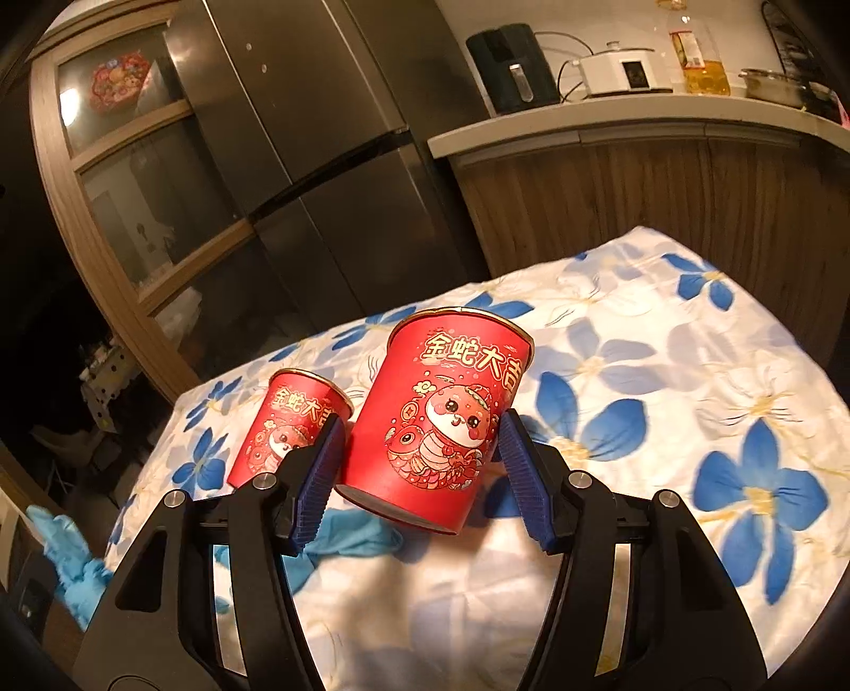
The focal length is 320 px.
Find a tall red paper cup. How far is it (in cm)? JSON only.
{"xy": [423, 435], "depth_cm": 10.4}
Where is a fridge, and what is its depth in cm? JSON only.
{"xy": [320, 104], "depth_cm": 56.4}
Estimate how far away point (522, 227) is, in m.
0.720
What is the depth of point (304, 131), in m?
0.629
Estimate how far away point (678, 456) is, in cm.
11.5
